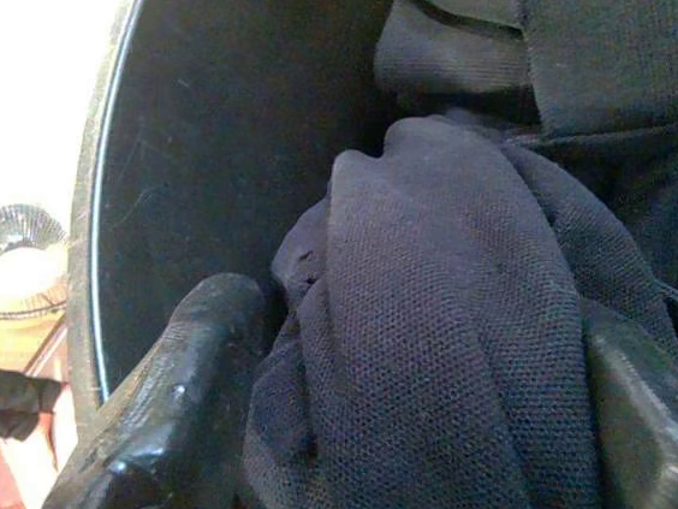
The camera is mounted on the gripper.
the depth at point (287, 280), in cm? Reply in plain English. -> Along the camera's viewing axis, point (287, 280) is 11.5 centimeters out.
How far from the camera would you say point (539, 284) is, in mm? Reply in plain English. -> Point (539, 284) is at a depth of 85 millimeters.
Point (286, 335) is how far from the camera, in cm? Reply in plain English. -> The distance between the lens and point (286, 335) is 9.8 centimeters.
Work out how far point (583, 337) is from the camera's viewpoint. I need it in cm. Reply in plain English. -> From where the picture was taken, point (583, 337) is about 7.9 centimeters away.
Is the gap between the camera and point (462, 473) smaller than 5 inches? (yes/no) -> Yes.
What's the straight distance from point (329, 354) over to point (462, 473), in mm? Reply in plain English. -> Taking depth into account, point (329, 354) and point (462, 473) are 28 millimeters apart.
